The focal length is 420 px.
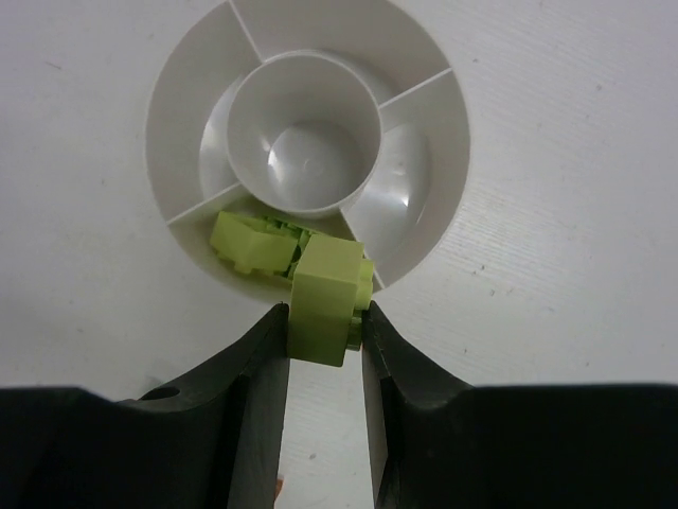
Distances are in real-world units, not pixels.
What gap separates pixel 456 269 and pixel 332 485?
0.575 feet

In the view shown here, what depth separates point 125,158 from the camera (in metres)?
0.278

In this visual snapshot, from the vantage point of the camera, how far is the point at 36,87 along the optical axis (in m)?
0.274

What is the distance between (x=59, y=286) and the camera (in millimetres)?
283

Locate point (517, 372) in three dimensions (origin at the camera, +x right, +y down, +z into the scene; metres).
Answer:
(0.124, 0.081, 0.292)

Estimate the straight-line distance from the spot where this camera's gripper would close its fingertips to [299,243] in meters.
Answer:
0.062

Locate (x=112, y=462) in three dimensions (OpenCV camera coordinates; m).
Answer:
(-0.021, 0.019, 0.039)

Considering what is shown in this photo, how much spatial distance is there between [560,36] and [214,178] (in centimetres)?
24.7

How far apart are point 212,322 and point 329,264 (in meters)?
0.180

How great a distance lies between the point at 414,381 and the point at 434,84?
0.495ft

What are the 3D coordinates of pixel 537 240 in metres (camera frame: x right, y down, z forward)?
(0.135, -0.012, 0.286)

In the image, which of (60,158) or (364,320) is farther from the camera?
(60,158)

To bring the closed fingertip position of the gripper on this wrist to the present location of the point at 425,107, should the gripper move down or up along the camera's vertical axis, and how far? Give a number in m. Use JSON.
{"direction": "up", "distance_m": 0.093}

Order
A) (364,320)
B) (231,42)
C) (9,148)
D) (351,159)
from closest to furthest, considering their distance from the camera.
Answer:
(364,320), (231,42), (351,159), (9,148)

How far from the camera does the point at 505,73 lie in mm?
279

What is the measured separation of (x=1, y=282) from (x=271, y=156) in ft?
0.678

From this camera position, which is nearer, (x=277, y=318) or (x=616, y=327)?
(x=277, y=318)

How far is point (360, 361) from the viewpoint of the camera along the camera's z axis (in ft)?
0.949

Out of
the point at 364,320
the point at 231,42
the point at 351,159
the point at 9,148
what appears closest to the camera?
the point at 364,320

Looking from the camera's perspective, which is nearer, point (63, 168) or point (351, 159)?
point (351, 159)

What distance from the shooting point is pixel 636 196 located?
0.286 m

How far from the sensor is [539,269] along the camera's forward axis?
288mm

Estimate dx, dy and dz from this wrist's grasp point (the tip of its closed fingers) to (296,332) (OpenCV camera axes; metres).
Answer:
(-0.009, 0.004, -0.017)

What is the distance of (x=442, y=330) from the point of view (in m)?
0.289

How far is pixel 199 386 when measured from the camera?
0.253 feet

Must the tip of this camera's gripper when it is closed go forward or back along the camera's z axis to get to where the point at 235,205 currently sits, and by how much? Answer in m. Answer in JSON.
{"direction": "forward", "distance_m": 0.067}

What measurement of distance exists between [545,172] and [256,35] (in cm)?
20.3
